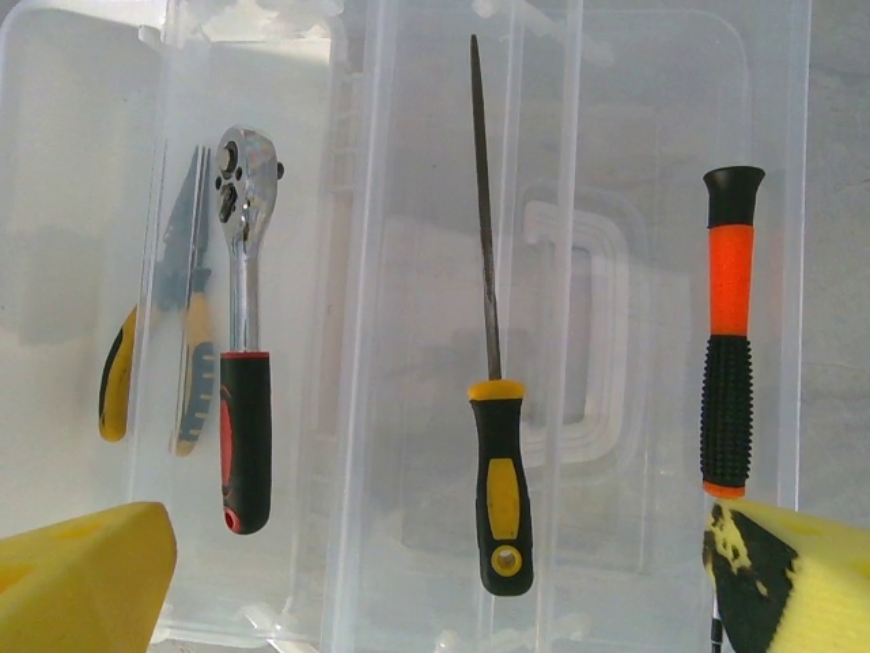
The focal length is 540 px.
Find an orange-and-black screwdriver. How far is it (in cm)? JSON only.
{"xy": [727, 340], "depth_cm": 15.1}
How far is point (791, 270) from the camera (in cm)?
26.6
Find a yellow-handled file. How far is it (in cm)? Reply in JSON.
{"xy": [499, 476], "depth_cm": 15.3}
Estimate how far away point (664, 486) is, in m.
0.265
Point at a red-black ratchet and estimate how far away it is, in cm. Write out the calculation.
Pixel: (245, 408)
Endpoints: (236, 532), (250, 129)
Size in pixels = sqrt((250 - 236)^2 + (532 - 129)^2) = 403 px
Physical size ≈ 14.7 cm
Depth = focal length * physical size / size in pixels = 540 * 14.7 / 403 = 19.7 cm
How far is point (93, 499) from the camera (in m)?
0.289
